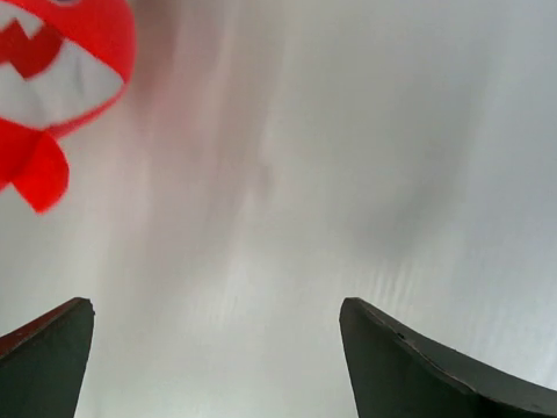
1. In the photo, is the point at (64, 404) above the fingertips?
No.
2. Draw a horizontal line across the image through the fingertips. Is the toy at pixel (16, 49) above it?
Yes.
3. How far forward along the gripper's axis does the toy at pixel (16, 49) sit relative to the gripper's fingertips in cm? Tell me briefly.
The toy at pixel (16, 49): 12 cm.
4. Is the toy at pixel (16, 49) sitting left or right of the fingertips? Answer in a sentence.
I'm going with left.
